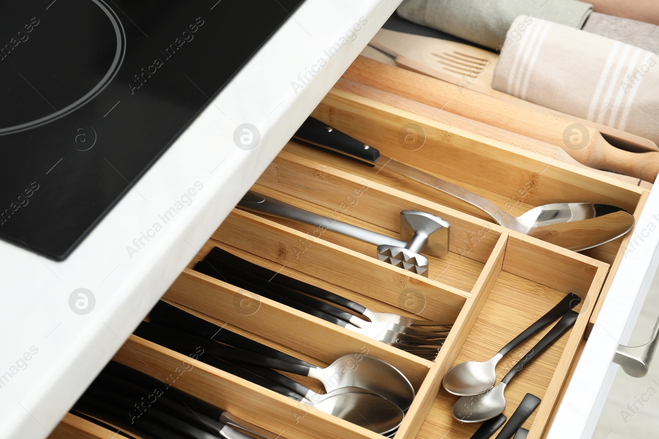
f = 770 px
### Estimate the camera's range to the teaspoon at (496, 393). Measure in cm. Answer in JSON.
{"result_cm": 53.8}

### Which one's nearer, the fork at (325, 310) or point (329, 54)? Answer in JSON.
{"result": "point (329, 54)"}

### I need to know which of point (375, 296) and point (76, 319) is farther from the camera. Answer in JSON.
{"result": "point (375, 296)"}

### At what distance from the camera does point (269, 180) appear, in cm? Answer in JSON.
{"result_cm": 64.7}

